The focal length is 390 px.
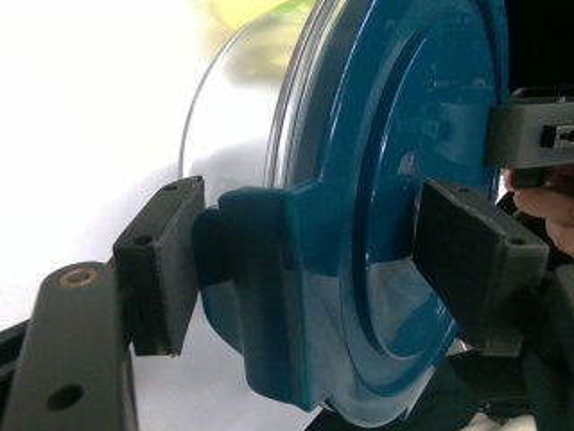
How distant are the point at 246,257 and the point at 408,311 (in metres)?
0.08

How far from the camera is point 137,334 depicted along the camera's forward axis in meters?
0.08

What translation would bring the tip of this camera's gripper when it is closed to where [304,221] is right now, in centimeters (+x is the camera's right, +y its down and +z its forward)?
(-0.1, 0.6, -2.8)

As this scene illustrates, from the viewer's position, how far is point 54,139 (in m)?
0.14

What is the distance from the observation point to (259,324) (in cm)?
8.8

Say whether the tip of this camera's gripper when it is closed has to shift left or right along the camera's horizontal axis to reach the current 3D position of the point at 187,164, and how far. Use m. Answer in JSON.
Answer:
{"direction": "left", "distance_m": 0.043}

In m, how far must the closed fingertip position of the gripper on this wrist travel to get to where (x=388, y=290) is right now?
0.04

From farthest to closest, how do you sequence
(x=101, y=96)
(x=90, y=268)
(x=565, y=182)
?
(x=565, y=182), (x=101, y=96), (x=90, y=268)

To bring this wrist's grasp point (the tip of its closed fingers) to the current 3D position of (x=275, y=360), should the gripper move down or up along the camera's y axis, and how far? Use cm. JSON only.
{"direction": "down", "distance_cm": 3.8}

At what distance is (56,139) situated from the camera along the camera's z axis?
0.14 metres

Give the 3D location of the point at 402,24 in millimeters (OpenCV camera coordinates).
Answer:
(28, -46, 93)

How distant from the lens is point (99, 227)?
146 millimetres

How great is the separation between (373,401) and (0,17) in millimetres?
192

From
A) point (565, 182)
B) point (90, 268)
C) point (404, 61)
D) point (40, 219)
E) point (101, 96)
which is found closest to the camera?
point (90, 268)

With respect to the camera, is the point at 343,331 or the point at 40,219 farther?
the point at 40,219

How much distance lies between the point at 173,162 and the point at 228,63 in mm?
52

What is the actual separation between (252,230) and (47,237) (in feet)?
0.30

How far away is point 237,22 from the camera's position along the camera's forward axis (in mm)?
227

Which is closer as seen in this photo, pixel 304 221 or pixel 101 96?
pixel 304 221

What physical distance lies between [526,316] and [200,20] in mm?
208

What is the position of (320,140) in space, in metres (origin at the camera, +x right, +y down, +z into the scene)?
(0.007, -0.016, 0.084)

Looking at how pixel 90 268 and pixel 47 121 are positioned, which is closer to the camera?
pixel 90 268

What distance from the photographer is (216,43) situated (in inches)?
8.40

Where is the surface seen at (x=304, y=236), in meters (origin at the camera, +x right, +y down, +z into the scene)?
(0.004, 0.004, 0.080)

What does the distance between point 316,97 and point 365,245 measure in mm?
36

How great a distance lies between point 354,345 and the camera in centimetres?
10.4

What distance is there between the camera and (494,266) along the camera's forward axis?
7.6cm
